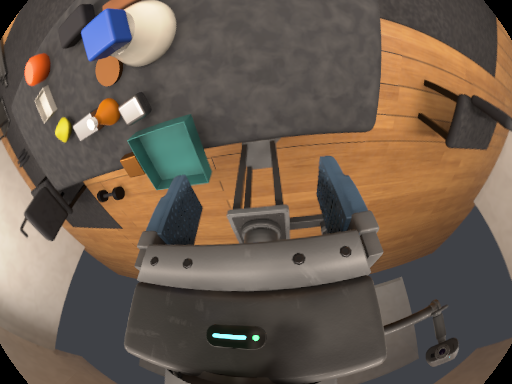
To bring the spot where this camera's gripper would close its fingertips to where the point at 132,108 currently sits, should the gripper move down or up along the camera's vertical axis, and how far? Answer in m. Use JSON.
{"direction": "up", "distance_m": 0.207}

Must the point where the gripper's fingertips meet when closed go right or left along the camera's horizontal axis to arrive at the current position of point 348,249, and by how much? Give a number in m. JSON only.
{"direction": "right", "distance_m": 0.035}

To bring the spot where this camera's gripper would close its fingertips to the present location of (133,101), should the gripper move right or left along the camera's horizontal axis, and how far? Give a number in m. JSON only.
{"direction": "left", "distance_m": 0.304}

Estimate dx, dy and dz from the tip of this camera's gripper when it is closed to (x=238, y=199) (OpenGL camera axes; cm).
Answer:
(-5.6, -3.0, -46.0)

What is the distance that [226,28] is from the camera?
0.272m

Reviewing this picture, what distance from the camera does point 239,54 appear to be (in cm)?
31.9

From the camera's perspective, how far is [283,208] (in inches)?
20.25

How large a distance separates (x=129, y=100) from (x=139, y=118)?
0.190ft

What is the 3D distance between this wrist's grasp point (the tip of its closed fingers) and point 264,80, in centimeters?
34.6

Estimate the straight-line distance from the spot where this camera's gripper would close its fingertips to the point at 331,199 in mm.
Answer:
58

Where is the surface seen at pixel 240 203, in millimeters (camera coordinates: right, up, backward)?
(-50, -37, -577)

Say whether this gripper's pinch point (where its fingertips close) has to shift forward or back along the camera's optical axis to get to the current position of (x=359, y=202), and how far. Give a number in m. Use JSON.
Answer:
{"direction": "back", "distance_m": 0.052}

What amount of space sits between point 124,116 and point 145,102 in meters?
0.070

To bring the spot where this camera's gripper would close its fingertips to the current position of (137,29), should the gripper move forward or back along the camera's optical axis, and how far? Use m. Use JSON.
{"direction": "forward", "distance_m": 0.051}

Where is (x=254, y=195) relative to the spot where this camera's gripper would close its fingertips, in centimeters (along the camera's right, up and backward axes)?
(-1.3, -4.0, -163.3)

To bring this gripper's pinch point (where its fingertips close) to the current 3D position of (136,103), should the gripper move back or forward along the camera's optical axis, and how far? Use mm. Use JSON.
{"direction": "forward", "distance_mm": 209}

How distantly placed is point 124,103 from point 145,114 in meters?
0.071

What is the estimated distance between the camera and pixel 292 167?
4.983ft

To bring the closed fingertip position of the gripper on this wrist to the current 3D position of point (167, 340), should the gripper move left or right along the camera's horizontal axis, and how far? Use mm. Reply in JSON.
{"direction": "left", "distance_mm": 29}

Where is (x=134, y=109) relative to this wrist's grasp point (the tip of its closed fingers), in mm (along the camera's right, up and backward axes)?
(-307, 205, -218)
